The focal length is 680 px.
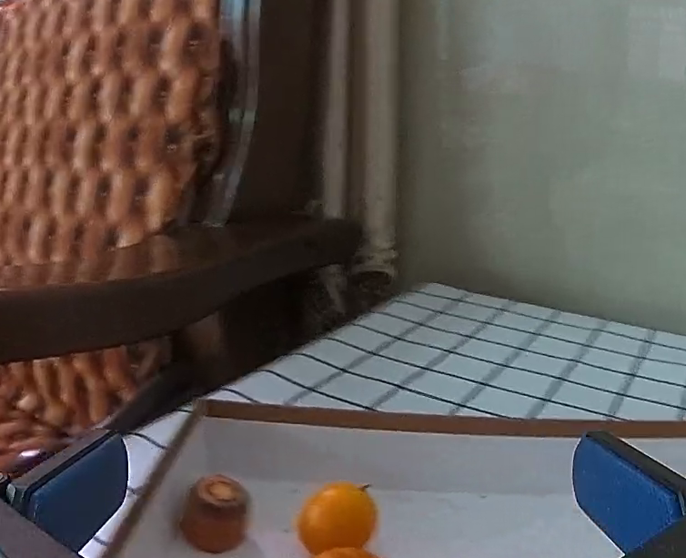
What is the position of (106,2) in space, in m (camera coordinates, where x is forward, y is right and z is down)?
(0.691, -0.267, -0.310)

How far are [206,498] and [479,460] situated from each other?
136mm

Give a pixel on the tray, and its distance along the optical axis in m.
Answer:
(499, 427), 0.326 m

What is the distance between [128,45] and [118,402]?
1.203 ft

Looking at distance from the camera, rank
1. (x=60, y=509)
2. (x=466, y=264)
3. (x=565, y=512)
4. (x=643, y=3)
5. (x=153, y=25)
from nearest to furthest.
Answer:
1. (x=60, y=509)
2. (x=565, y=512)
3. (x=643, y=3)
4. (x=153, y=25)
5. (x=466, y=264)

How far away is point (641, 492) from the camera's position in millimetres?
105

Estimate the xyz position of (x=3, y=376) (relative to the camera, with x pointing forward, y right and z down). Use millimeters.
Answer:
(760, -418, 120)

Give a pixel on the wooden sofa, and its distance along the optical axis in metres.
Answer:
[35, 116], 0.747 metres

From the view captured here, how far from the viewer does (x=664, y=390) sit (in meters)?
0.459

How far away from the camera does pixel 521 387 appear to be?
467 millimetres

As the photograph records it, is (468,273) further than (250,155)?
Yes

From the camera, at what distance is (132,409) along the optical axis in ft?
1.836

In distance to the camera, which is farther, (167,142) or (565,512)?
(167,142)

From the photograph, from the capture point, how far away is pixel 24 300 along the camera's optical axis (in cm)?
37.3

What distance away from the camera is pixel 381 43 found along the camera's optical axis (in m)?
0.671

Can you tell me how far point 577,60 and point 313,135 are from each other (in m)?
0.282

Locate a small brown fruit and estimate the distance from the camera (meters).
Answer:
[217,513], 0.281 meters

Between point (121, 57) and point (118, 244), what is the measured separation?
0.202 m

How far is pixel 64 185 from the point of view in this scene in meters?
0.695

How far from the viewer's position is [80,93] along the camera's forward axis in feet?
2.296
